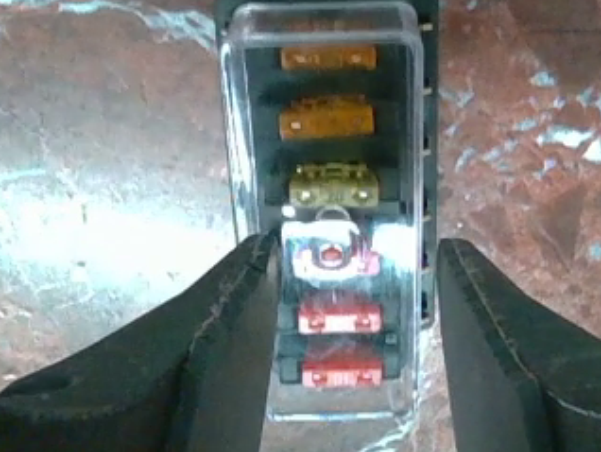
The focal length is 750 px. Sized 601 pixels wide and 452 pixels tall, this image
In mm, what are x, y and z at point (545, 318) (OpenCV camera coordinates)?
(32, 12, 97)

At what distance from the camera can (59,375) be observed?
81mm

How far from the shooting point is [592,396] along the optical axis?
0.221 feet

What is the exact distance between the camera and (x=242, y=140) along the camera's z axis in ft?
0.521

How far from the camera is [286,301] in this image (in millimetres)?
173

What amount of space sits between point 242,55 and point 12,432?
11.2cm

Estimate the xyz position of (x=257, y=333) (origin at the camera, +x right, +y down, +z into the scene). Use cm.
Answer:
(-0.7, 1.7, 12.4)

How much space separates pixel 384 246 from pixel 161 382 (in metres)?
0.093

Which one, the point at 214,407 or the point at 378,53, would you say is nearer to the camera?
the point at 214,407

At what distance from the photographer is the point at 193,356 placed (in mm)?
87

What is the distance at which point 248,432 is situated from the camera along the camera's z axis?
117mm

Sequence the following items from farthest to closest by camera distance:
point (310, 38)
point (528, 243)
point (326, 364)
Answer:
point (528, 243)
point (326, 364)
point (310, 38)

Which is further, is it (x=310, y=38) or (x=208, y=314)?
(x=310, y=38)

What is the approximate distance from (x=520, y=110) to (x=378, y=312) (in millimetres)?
63

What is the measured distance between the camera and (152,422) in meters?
0.066

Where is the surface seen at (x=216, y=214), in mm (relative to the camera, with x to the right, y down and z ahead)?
(-22, -3, 200)

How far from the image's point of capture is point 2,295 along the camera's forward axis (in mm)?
214

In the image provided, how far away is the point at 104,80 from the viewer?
0.184m

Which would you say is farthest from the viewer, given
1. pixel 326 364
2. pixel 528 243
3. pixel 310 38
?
pixel 528 243

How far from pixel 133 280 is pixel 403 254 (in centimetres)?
8.2

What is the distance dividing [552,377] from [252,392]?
55 mm

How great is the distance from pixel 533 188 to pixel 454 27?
0.049 meters
